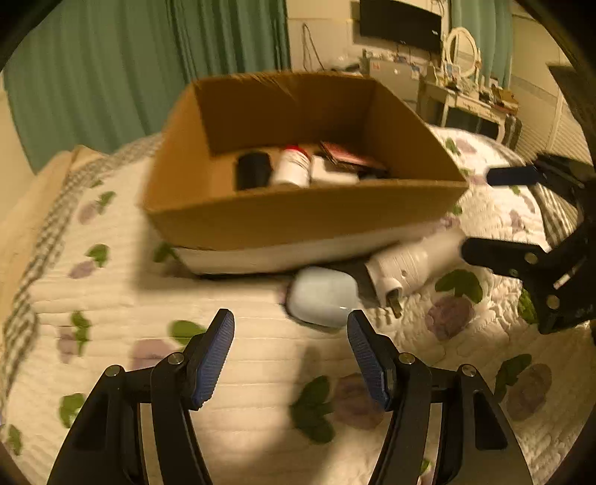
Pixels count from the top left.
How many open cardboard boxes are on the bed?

There is one open cardboard box on the bed.

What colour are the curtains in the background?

The curtains are green.

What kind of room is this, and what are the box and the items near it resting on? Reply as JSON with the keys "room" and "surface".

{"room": "bedroom", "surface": "bed with a quilted floral cover"}

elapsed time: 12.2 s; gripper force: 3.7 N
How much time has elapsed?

The elapsed time is 12.2 s.

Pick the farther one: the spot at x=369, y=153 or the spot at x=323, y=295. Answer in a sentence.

Ranking the spot at x=369, y=153 and the spot at x=323, y=295 by depth, the farther comes out as the spot at x=369, y=153.

